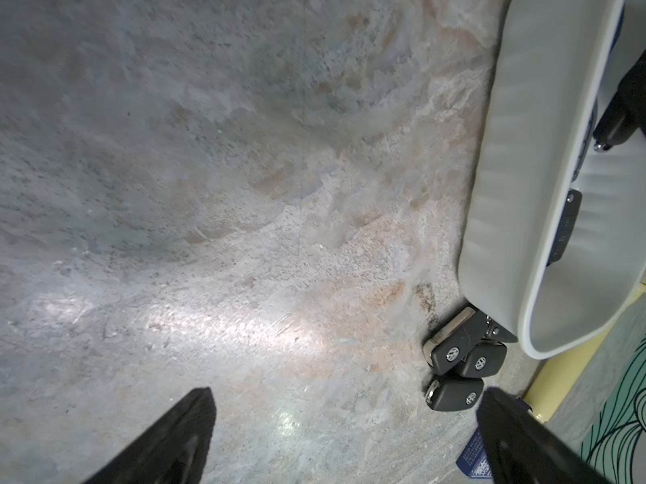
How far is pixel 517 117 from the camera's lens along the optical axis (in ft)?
0.496

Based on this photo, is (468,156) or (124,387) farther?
(468,156)

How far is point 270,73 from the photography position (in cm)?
12.5

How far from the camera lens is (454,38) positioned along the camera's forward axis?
0.152 m

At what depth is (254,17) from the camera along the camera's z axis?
11.7cm

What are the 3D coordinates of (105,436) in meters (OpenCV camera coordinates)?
(-0.109, 0.092, 0.144)

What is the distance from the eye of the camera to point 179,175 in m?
0.124

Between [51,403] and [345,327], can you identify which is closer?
[51,403]

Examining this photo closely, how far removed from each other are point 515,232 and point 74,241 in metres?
0.218

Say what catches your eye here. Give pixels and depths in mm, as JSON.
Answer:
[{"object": "box", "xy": [518, 168], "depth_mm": 152}]

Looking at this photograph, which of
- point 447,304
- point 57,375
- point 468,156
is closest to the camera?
point 57,375

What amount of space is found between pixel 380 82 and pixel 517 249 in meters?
0.120

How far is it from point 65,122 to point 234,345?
11.6 centimetres

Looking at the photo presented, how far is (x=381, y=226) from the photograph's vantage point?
17.1 cm

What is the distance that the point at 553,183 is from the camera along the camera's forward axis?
0.133 meters

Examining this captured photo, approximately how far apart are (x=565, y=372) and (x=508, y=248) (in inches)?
10.79

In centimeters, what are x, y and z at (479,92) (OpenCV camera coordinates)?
(10.2, -9.1, 17.0)

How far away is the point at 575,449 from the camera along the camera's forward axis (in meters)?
0.525
